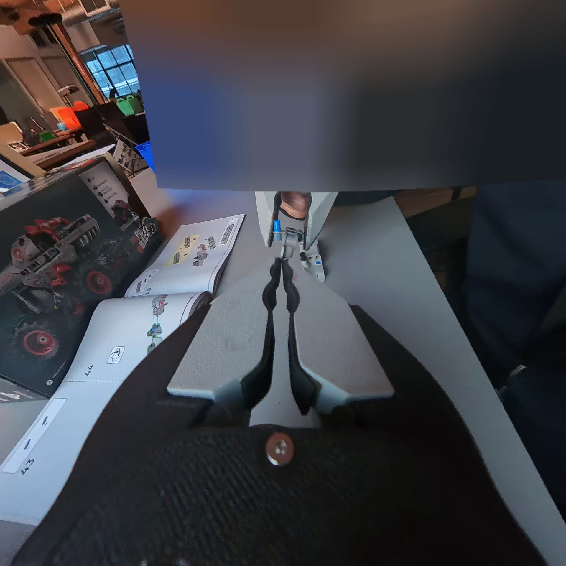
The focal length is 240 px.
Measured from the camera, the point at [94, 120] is 3.59 metres away.
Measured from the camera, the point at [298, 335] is 0.08 metres away.
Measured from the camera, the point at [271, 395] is 0.18 metres away.
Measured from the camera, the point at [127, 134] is 2.56 metres away.
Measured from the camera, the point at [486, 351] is 0.25 metres away.
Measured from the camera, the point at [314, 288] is 0.10 metres away.
